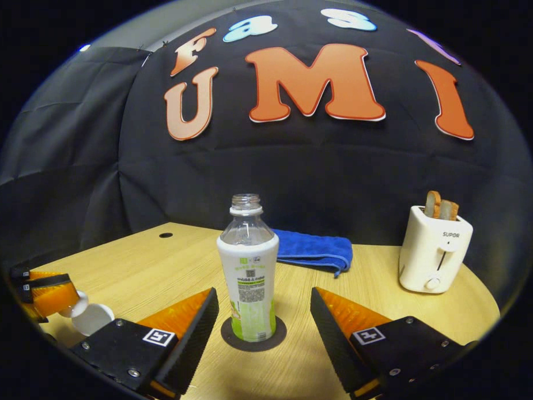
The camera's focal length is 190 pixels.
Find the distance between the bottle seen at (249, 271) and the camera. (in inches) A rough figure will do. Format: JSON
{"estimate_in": 6}
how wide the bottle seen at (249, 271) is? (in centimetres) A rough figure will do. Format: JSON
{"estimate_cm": 5}
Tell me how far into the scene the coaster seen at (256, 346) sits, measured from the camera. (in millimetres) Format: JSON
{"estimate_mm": 186}
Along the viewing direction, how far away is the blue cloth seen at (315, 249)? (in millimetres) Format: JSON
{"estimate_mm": 404}
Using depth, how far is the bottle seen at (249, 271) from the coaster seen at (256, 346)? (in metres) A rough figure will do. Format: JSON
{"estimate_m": 0.15}
